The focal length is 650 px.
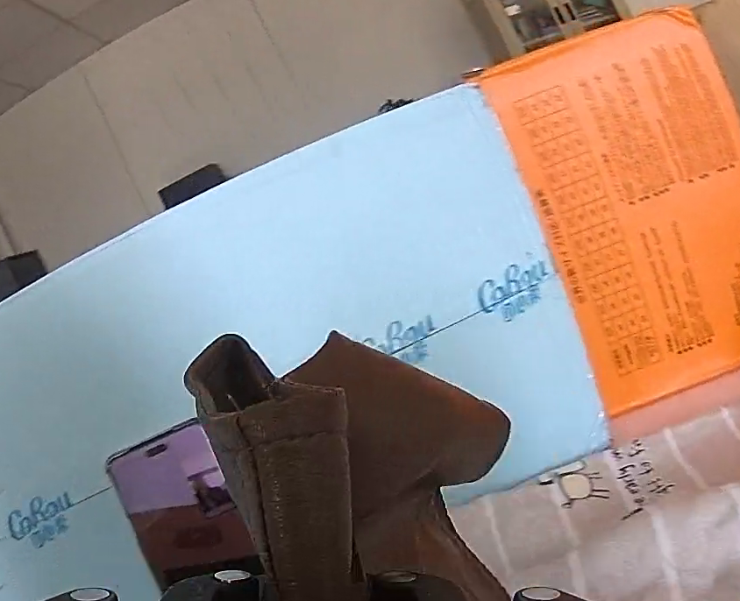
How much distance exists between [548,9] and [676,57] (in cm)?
347.5

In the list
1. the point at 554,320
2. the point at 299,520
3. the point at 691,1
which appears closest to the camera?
the point at 299,520

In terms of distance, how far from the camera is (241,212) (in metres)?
0.388

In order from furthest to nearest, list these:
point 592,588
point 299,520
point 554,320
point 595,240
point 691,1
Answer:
point 691,1 > point 595,240 > point 554,320 > point 592,588 > point 299,520

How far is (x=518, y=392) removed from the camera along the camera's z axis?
0.424m

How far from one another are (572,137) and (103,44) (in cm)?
412.0

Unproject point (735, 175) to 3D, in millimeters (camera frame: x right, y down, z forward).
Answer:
(281, -104, 444)

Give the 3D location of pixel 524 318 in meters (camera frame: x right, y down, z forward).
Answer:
(0.102, 0.010, 0.424)

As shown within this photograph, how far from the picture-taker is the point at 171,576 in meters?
0.361

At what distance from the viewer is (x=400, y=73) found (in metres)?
3.858

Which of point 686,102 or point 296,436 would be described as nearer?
point 296,436

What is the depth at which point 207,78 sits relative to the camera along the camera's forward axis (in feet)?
12.635

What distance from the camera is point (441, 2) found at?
3.795 metres

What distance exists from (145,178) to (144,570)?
3.871 m

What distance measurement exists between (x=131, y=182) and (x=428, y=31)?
2078 mm

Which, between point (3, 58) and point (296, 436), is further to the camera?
point (3, 58)

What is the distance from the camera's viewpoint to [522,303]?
42.3cm

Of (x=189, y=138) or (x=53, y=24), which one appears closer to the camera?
(x=53, y=24)

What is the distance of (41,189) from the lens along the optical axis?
3.905m

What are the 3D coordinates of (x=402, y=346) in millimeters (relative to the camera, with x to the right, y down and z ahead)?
(20, 28, 409)

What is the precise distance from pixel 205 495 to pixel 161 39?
13.348 feet

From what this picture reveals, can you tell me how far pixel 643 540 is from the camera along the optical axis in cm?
28.9
